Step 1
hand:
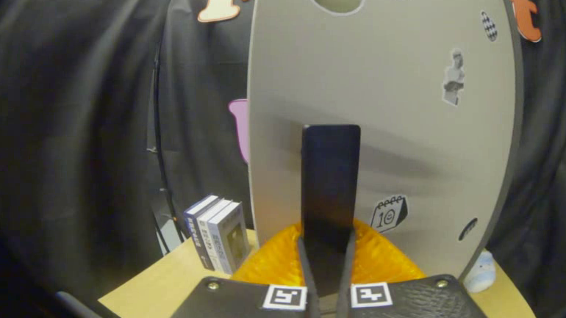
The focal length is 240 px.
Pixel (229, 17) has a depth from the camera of 663mm.
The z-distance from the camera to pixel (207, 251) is 664mm.
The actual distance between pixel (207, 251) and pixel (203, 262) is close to 72mm.
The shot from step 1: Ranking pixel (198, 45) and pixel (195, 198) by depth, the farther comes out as pixel (195, 198).
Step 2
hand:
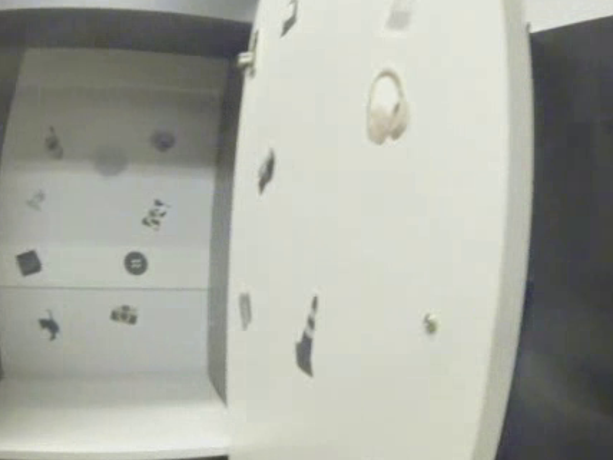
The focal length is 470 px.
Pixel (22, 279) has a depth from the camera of 631mm.
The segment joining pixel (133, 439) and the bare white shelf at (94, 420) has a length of 77mm.
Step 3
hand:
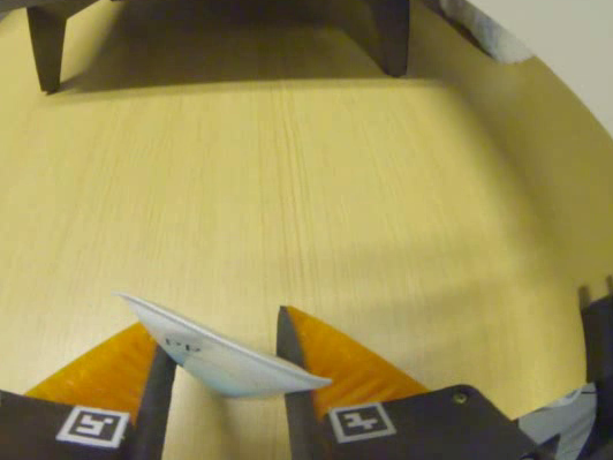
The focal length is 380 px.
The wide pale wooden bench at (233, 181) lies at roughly 236mm from the camera.
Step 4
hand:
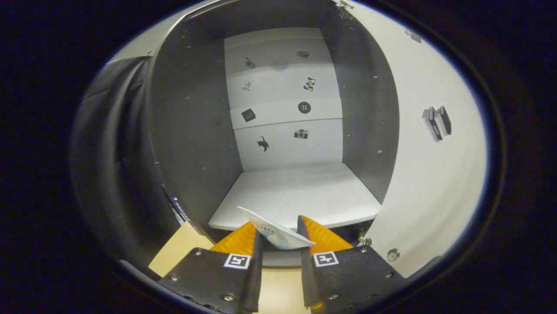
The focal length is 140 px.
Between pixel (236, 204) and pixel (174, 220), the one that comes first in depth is pixel (236, 204).
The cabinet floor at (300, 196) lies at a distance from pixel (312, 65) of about 440mm.
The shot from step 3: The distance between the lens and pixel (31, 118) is 246mm.
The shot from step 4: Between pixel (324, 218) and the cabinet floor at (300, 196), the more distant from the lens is the cabinet floor at (300, 196).
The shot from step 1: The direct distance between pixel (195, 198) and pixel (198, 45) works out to 638mm.
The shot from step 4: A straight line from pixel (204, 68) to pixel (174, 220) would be 1006mm long.
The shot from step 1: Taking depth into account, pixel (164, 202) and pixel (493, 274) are 1212mm apart.
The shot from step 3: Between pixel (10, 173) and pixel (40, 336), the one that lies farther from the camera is pixel (10, 173).
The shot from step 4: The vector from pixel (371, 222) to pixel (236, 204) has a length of 292mm.
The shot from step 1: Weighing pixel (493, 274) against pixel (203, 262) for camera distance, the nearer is pixel (493, 274).
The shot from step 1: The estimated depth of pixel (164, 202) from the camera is 931mm.
